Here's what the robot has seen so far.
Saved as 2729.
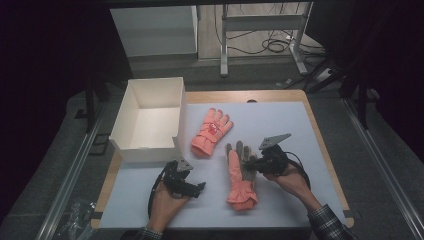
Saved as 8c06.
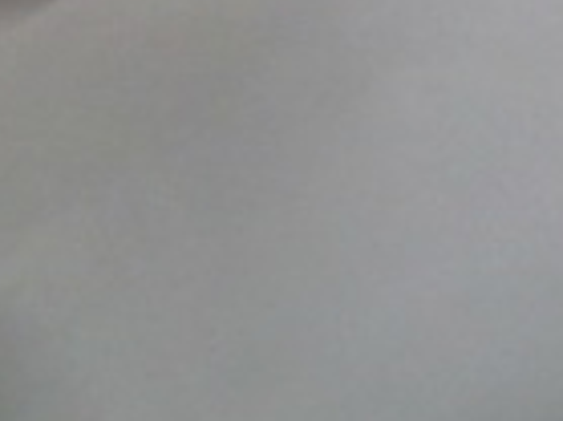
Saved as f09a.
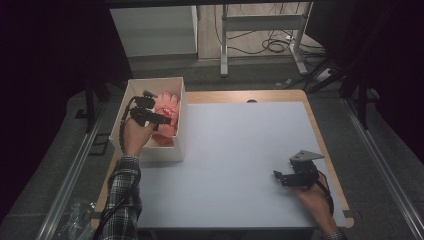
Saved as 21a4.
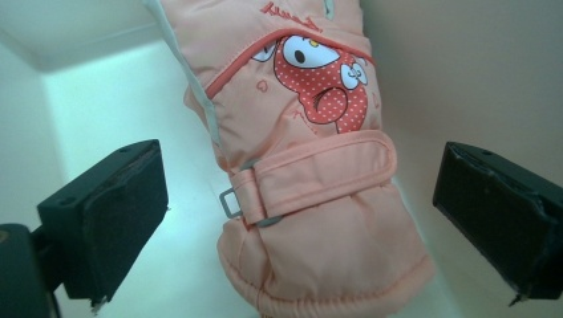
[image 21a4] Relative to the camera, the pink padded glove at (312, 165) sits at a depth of 106 mm.
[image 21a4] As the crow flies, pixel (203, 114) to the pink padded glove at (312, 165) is 51 mm.
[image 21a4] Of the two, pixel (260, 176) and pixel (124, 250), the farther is pixel (260, 176).
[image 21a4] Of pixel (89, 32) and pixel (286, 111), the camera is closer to pixel (286, 111).
